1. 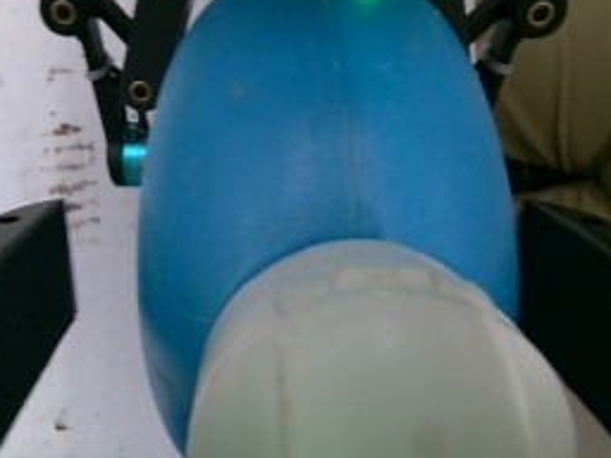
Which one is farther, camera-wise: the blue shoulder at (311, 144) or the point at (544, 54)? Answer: point at (544, 54)
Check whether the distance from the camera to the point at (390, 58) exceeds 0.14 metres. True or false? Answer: False.
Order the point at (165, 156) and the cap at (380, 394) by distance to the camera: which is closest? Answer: cap at (380, 394)
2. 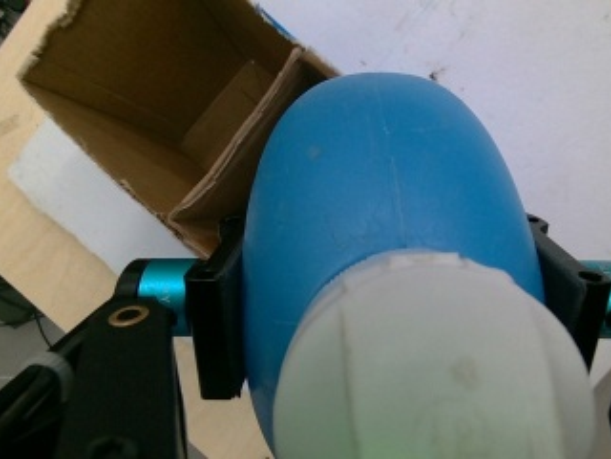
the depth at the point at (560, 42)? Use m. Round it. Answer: 0.31
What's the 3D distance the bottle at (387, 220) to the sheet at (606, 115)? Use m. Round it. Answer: 0.32
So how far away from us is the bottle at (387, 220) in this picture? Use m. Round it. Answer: 0.08
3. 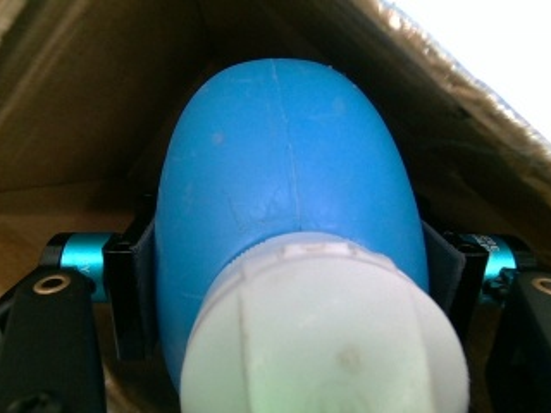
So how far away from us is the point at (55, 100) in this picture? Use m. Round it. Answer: 0.10
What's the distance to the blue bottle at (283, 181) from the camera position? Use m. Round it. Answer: 0.08
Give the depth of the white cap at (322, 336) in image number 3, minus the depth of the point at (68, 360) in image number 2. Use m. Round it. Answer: -0.03
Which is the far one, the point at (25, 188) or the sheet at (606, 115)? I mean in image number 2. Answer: point at (25, 188)
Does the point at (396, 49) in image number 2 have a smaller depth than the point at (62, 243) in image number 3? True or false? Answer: False.
